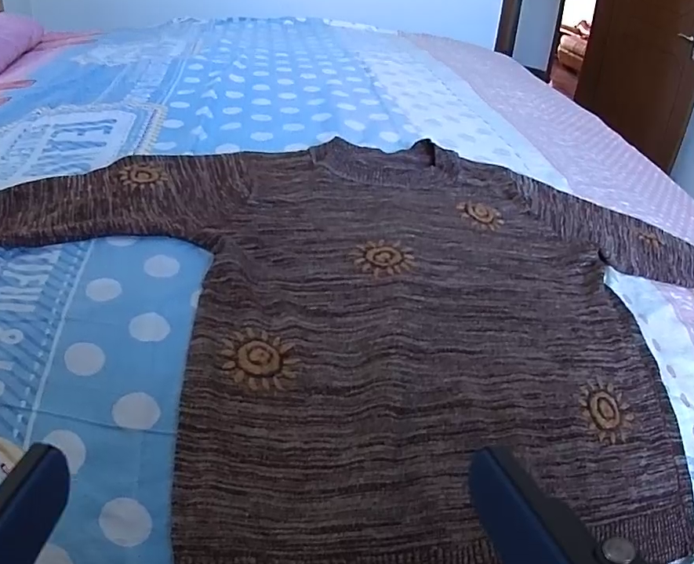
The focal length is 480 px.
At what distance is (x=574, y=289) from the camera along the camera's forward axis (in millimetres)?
436

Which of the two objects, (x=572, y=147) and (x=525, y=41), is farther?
(x=525, y=41)

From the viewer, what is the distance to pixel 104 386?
281 mm

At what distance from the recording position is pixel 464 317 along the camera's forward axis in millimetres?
376

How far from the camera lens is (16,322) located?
30.3cm

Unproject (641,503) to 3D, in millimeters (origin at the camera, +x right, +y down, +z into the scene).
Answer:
(230, 156, 283)

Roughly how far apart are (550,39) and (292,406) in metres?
4.77

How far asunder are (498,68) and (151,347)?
1.25m

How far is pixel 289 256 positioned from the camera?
41.5cm

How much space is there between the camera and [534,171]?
660 mm

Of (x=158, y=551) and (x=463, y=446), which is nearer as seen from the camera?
(x=158, y=551)

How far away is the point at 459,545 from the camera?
0.25m

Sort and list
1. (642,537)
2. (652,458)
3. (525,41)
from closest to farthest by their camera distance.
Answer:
(642,537), (652,458), (525,41)

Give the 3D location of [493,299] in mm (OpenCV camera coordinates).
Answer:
(127, 13, 401)

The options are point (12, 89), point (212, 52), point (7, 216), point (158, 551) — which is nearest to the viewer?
point (158, 551)

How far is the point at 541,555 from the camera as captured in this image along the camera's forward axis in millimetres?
73

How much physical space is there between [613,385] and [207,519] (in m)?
0.33

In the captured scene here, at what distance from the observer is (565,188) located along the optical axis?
639 mm

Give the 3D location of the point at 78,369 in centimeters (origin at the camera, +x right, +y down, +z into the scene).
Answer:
(-18.2, 5.9, 28.6)

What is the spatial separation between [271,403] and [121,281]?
17.0cm

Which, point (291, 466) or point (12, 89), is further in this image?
point (12, 89)

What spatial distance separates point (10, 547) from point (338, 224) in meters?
0.42

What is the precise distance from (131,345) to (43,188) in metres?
0.27
